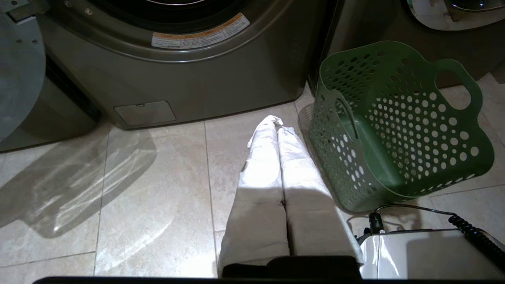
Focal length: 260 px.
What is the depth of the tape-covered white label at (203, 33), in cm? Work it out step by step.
Real span ≈ 24.7 cm
Edge pixels: (152, 45), (249, 23)
Span in the image = √((249 − 152)² + (45 − 23)²) = 99 px
Depth = focal length × real span ÷ span in the image = 260 × 24.7 ÷ 99 = 64.9 cm
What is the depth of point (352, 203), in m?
0.675
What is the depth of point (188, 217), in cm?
76.7
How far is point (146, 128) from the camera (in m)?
0.900
